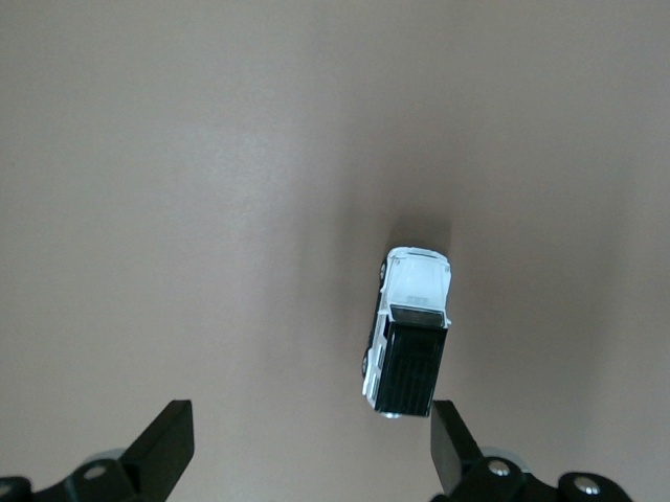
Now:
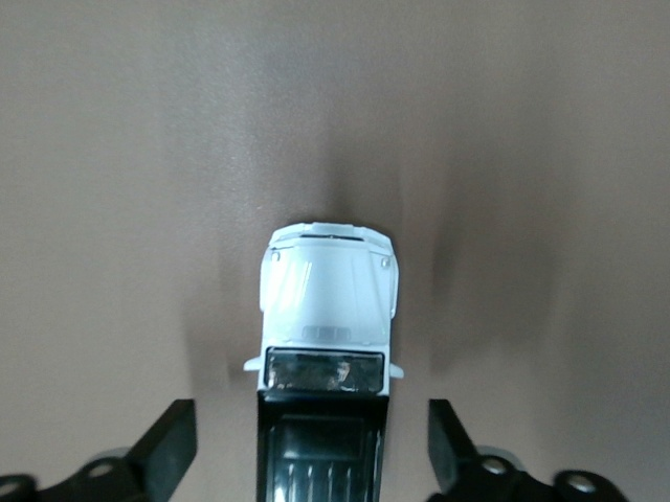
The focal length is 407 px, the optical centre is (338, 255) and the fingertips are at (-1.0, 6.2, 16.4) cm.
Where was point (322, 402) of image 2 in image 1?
[417, 328]
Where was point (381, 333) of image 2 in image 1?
[442, 302]
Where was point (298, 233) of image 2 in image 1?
[407, 251]
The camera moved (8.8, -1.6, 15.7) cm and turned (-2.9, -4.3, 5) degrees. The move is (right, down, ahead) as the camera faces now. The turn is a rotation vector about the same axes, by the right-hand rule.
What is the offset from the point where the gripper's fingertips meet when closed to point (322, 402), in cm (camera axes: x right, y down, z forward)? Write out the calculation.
Same point in image 1: (417, 328)
Lens distortion: small
Corrected for the turn = (417, 328) rotated by (2.9, 4.3, -5) degrees = (454, 299)
Shift in x = 454 − 322 = 132 px
Pixels from centre = 454 − 338 = 116 px
Depth = (focal length × move right − pixels from centre × move ahead) / shift = (407 × 8.8 − 116 × 15.7) / 132 = (3581.6 − 1821.2) / 132 = 1760.4 / 132 = 13.3 cm
Right of the camera = (x − centre x) × depth / focal length = (322 − 338) × 13.3 / 407 = -0.5 cm
Down from the camera = (y − centre y) × depth / focal length = (402 − 255) × 13.3 / 407 = 4.8 cm
From the fingertips = (right, down, depth) − fingertips = (-0.5, 4.8, 13.3) − (-1.0, 6.2, 16.4) = (0.5, -1.4, -3.1) cm
Between the fingers? maybe
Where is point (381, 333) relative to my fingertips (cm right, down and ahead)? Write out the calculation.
Same point in image 1: (442, 302)
Lens distortion: small
Corrected for the turn = (442, 302) rotated by (2.9, 4.3, -5) degrees = (478, 271)
Shift in x = 478 − 381 = 97 px
Pixels from centre = 478 − 338 = 140 px
Depth = (focal length × move right − pixels from centre × move ahead) / shift = (407 × 8.8 − 140 × 15.7) / 97 = (3581.6 − 2198) / 97 = 1383.6 / 97 = 14.3 cm
Right of the camera = (x − centre x) × depth / focal length = (381 − 338) × 14.3 / 407 = 1.5 cm
Down from the camera = (y − centre y) × depth / focal length = (333 − 255) × 14.3 / 407 = 2.7 cm
From the fingertips = (right, down, depth) − fingertips = (1.5, 2.7, 14.3) − (-1.0, 6.2, 16.4) = (2.5, -3.5, -2.1) cm
Between the fingers? no
